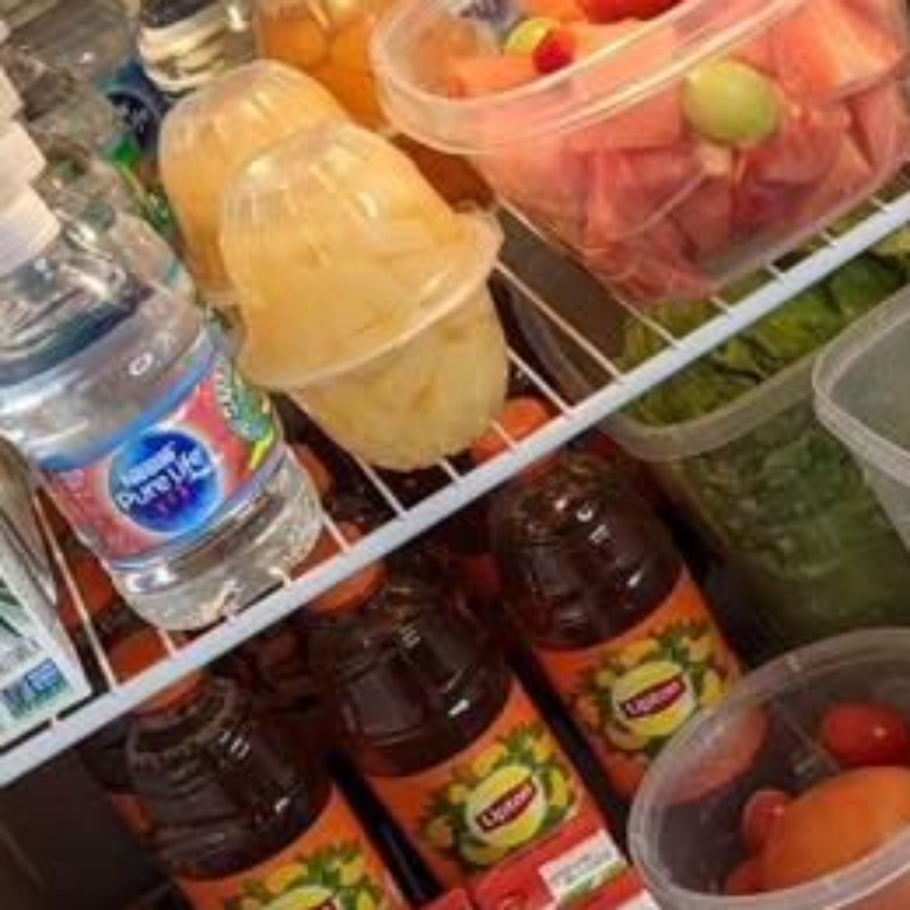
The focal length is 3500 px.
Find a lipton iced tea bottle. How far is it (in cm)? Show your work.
Pixel: (603, 603)
Edges: (509, 400), (666, 740)
Size in pixels = sqrt((666 - 509)**2 + (740 - 400)**2) = 374 px
Real size ~ 12.4 cm
Depth = focal length * real size / size in pixels = 3500 * 12.4 / 374 = 116.0 cm
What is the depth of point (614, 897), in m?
1.09
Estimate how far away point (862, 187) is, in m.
1.05
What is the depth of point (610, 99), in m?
1.00
